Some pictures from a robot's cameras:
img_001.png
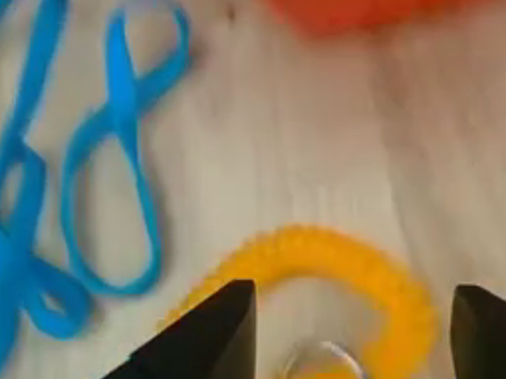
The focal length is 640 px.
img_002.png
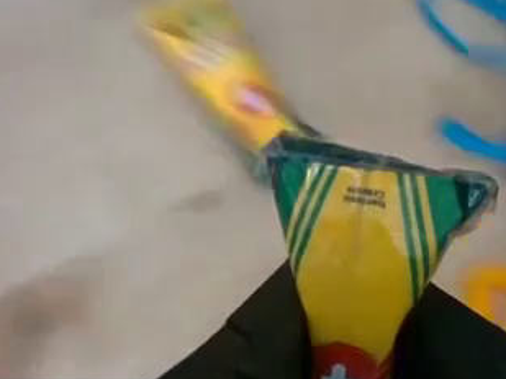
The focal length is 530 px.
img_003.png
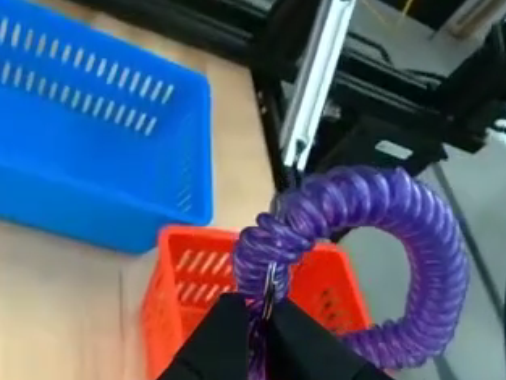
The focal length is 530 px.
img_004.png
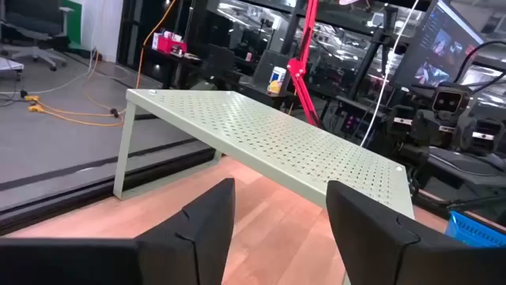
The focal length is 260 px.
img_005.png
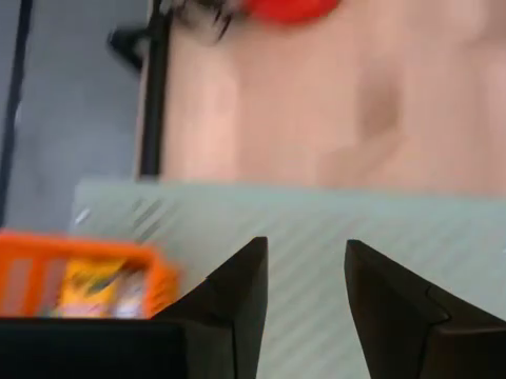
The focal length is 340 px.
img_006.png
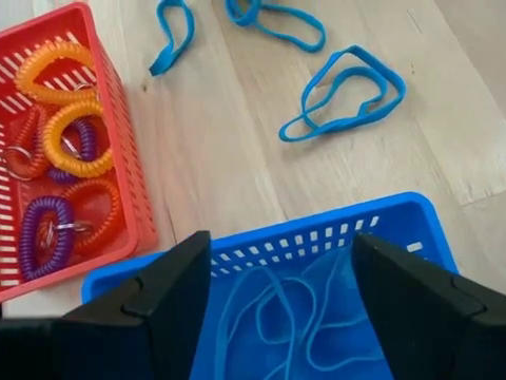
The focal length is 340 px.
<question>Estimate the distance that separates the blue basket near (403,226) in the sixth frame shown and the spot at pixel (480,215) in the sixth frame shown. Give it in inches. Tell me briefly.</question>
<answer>approx 2.5 inches</answer>
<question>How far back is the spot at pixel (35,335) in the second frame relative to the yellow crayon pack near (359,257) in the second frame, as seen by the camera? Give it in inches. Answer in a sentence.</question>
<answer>It's 6.9 inches farther away.</answer>
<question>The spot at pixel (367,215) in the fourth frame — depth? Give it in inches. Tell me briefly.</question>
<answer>Approximately 2.9 inches.</answer>
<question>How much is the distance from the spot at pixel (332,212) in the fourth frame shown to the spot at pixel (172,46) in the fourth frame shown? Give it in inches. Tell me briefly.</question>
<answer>103.5 inches or so.</answer>
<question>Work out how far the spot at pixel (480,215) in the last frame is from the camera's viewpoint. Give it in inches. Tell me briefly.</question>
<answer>About 7.1 inches.</answer>
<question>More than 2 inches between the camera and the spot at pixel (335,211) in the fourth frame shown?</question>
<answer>yes</answer>
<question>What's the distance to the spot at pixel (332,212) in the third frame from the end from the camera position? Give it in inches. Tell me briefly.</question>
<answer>Looks like 3.9 inches.</answer>
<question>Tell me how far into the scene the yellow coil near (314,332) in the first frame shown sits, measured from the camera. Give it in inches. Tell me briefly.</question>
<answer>5.8 inches from the camera.</answer>
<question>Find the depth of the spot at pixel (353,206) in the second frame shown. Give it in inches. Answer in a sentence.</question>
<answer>That's 2.9 inches.</answer>
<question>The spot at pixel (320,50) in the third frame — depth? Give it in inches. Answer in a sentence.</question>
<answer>I'd estimate 16.1 inches.</answer>
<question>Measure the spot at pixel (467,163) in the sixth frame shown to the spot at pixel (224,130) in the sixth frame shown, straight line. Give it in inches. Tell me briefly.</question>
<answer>Around 5.6 inches, point to point.</answer>
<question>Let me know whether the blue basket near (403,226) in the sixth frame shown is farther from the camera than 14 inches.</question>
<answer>no</answer>
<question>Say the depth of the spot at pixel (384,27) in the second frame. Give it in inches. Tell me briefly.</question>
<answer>Maybe 10.6 inches.</answer>
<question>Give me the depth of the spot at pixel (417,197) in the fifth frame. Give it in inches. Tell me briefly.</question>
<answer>About 13.3 inches.</answer>
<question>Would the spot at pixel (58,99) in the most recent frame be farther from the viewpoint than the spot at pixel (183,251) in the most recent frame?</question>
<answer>yes</answer>
